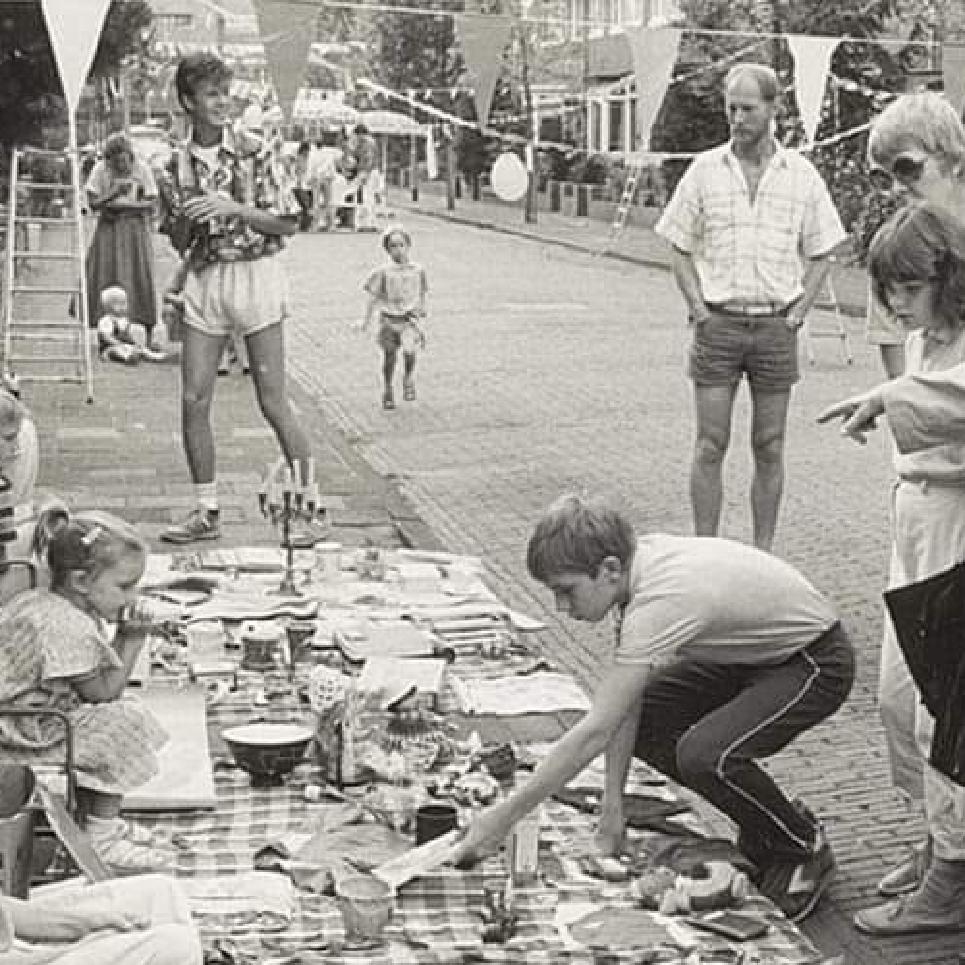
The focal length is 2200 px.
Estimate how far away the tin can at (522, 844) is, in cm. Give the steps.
Edge pixels: (527, 816), (525, 884)
Physical span ≈ 18.3 cm
Span in pixels = sqrt((527 - 525)^2 + (884 - 816)^2) = 68 px
Distance from the camera = focal length * physical span / span in pixels = 2200 * 18.3 / 68 = 592.1 cm
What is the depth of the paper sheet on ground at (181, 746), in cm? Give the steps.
Edge pixels: (169, 685), (169, 812)
Physical span ≈ 38.8 cm
Span in pixels = 812 - 685 = 127 px
Distance from the camera = focal length * physical span / span in pixels = 2200 * 38.8 / 127 = 672.1 cm
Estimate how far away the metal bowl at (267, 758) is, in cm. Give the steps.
Edge pixels: (220, 735), (313, 735)
Physical span ≈ 28.3 cm
Span in pixels = 313 - 220 = 93 px
Distance from the camera = focal length * physical span / span in pixels = 2200 * 28.3 / 93 = 669.5 cm
